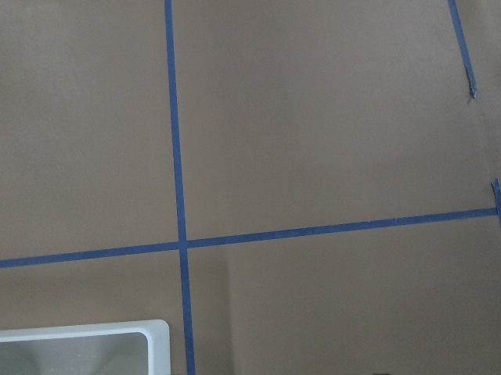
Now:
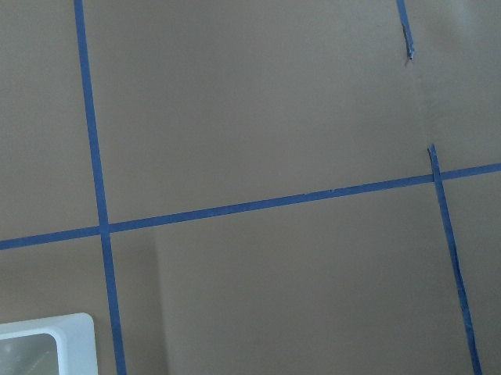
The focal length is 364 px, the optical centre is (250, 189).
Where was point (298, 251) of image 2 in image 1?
[361, 277]
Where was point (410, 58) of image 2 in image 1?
[473, 97]
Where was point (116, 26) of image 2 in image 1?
[201, 66]
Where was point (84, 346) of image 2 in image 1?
[164, 349]
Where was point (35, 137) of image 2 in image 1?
[129, 161]
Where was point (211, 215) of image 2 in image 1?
[279, 237]
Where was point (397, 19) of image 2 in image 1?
[459, 61]
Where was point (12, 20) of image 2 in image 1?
[116, 61]
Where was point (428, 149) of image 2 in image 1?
[491, 184]
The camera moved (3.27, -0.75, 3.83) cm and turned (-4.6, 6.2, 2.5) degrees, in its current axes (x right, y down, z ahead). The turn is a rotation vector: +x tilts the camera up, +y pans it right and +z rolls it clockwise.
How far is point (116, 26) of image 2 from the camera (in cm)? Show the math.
Match in image 1: (201, 66)
Lens distortion: small
With the camera's turn undone = (201, 66) rotated by (4.6, -6.2, -2.5) degrees = (152, 33)
Parallax in x = 152 - 116 = 36 px
Pixels from centre = 152 - 250 = -98 px
Depth = (focal length * move right - pixels from centre * move ahead) / parallax = (364 * 3.27 - (-98) * 3.83) / 36 = (1190.28 - (-375.34)) / 36 = 1565.62 / 36 = 43.5 cm
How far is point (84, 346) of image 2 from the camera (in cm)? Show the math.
Match in image 1: (164, 349)
Lens distortion: small
With the camera's turn undone = (164, 349) rotated by (4.6, -6.2, -2.5) degrees = (131, 324)
Parallax in x = 131 - 84 = 47 px
Pixels from centre = 131 - 250 = -119 px
Depth = (focal length * move right - pixels from centre * move ahead) / parallax = (364 * 3.27 - (-119) * 3.83) / 47 = (1190.28 - (-455.77)) / 47 = 1646.05 / 47 = 35.0 cm
